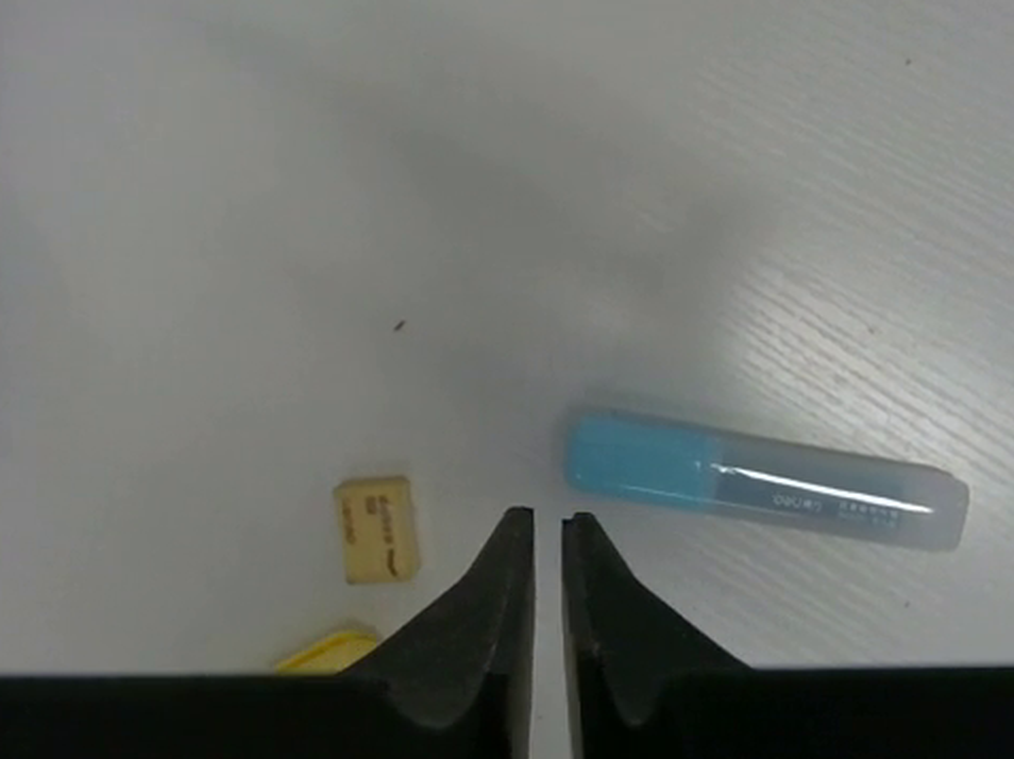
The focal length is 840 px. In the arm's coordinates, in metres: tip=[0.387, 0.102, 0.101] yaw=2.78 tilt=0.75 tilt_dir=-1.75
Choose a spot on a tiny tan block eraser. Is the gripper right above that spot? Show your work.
Tiny tan block eraser: at (373, 507)
Spot straight below the gripper: (604, 438)
Offset right in the image ≈ -0.074 m
Offset up in the image ≈ -0.024 m
Image right, in the arm's axes = (cos(yaw), sin(yaw)) = (cos(2.78), sin(2.78)) = (-0.935, 0.354)
Image up, in the arm's axes = (-sin(yaw), cos(yaw)) = (-0.354, -0.935)
Move = offset right × image right + offset up × image up = -0.074 × (-0.935, 0.354) + (-0.024) × (-0.354, -0.935) = (0.078, -0.004) m
New position = tip + move = (0.387, 0.102) + (0.078, -0.004) = (0.465, 0.098) m
Length of the move = √(0.078² + (-0.004)²) = 0.078 m
Lined up (within 0.02 m)? 0.078 ≥ 0.02, so no
